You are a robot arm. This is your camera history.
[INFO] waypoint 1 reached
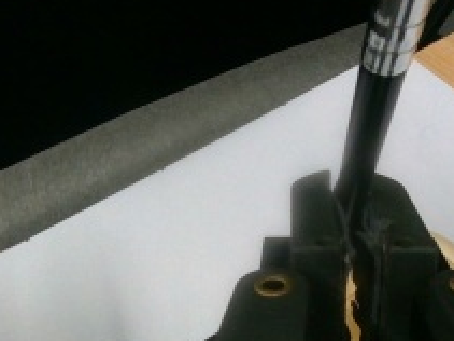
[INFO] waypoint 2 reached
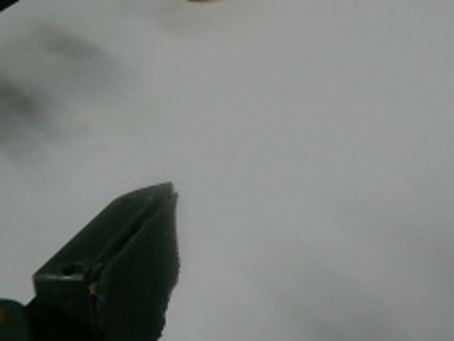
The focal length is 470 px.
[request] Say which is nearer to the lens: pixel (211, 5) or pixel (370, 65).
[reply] pixel (370, 65)
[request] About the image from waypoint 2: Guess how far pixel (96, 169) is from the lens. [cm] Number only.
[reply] 30.1
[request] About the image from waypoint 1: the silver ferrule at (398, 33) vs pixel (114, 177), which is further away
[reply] pixel (114, 177)
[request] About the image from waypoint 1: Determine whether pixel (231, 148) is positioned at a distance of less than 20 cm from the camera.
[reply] No.
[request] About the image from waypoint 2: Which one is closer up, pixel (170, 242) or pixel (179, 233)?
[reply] pixel (170, 242)
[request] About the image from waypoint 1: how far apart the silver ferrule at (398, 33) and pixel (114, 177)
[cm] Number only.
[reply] 137.1
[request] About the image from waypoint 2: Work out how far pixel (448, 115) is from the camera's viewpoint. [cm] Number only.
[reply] 21.7
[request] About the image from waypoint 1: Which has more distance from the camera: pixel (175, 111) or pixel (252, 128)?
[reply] pixel (175, 111)
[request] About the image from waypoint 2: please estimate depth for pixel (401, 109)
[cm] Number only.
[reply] 23.3
